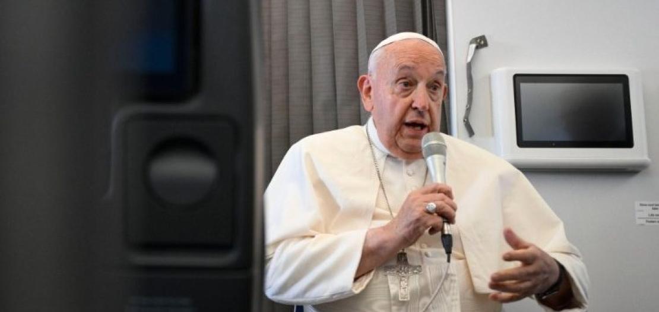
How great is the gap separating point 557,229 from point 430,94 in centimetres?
60

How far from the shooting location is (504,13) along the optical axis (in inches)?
109

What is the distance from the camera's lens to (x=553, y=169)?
2689 millimetres

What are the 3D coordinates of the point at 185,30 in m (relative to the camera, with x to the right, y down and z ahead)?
(-0.07, -0.06, 0.32)

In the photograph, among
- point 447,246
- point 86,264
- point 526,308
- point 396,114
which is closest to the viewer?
point 86,264

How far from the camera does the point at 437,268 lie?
74.6 inches

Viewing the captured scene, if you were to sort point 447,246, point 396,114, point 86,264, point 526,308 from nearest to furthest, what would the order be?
point 86,264 < point 447,246 < point 396,114 < point 526,308

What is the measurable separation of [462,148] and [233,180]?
6.71ft

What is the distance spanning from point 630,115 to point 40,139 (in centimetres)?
280

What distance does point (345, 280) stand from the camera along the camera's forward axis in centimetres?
178

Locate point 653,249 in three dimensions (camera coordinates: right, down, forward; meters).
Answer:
(1.32, 0.38, 2.68)

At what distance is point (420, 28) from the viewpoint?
113 inches

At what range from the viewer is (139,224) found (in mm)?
313

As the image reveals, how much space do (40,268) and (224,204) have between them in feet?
0.28

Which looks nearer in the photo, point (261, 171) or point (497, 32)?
point (261, 171)

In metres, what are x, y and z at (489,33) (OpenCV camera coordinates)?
(0.67, -0.51, 2.76)

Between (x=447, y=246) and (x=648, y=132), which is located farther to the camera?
(x=648, y=132)

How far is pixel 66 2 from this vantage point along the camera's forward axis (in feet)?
0.99

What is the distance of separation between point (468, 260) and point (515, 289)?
0.67 ft

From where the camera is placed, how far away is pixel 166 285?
1.04 feet

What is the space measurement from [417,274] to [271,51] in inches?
55.1

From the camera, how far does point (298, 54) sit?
2885 mm

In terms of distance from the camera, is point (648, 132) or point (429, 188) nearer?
point (429, 188)
